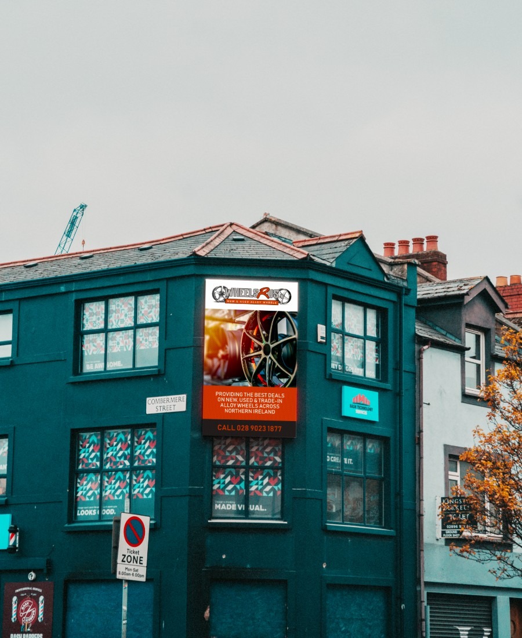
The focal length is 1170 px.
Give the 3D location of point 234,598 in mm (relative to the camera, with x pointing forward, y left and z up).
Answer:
(26016, 598, -6202)

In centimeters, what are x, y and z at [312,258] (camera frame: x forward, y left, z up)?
(2797, -124, 143)

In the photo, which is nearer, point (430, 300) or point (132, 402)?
point (132, 402)

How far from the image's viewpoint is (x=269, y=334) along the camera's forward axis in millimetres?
27328

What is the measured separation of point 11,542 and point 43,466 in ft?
6.52

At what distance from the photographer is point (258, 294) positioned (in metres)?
27.4

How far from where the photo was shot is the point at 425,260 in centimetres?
3809

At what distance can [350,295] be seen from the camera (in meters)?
28.8

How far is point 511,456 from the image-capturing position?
27.7 m

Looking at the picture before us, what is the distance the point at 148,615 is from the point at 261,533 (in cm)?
313

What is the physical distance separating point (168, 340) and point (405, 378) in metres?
6.45

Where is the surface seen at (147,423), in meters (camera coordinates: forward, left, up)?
(27.30, 2.65, -2.43)

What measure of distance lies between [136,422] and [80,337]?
2.97 meters

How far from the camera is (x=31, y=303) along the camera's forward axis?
2977 centimetres

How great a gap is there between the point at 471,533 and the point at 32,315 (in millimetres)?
12262

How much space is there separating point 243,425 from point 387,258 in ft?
24.3

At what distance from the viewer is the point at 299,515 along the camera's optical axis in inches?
1044

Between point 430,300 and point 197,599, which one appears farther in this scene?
point 430,300

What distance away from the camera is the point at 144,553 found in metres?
19.3

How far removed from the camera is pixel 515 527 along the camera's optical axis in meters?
27.9
